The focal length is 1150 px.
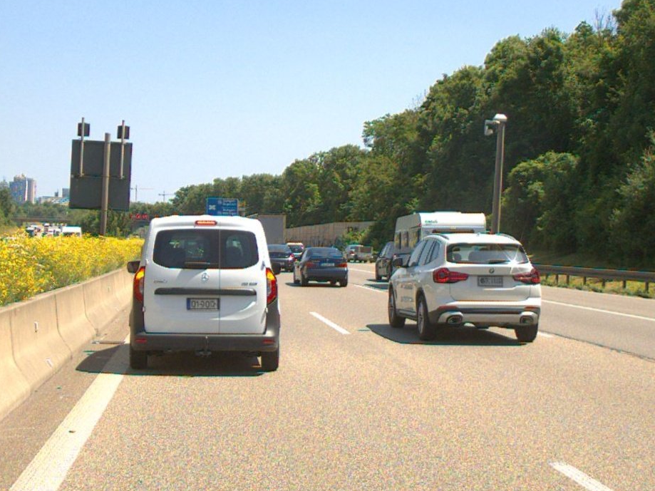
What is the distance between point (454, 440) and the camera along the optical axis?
29.9 feet

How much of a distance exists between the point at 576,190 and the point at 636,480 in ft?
227

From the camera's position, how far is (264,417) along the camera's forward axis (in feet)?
33.2

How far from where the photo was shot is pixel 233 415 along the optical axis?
33.4 ft

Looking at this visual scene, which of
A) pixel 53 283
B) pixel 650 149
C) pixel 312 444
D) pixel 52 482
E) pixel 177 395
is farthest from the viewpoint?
pixel 650 149

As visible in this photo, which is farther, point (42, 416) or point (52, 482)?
point (42, 416)

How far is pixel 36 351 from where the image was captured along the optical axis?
12.3 metres

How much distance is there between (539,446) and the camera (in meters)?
8.90

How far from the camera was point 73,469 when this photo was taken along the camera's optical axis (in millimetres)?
7676

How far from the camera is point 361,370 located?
45.8 feet

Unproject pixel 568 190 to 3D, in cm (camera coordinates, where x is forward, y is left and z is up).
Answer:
(7344, -1506, 327)

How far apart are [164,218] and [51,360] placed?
197 cm

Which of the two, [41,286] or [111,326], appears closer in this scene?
[41,286]

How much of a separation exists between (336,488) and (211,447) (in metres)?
1.63

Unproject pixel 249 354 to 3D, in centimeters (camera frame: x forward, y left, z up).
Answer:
(1350, 92, -122)

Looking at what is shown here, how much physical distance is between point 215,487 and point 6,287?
15.5 ft

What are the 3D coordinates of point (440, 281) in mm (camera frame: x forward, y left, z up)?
(17965, -1733, -527)

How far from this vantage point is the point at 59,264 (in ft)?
54.9

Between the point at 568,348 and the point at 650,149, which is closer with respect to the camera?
the point at 568,348

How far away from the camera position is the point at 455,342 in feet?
59.9

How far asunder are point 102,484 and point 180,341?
18.3ft

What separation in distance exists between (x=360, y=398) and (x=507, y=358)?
15.9 ft

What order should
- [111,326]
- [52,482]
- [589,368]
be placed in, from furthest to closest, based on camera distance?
[111,326] → [589,368] → [52,482]
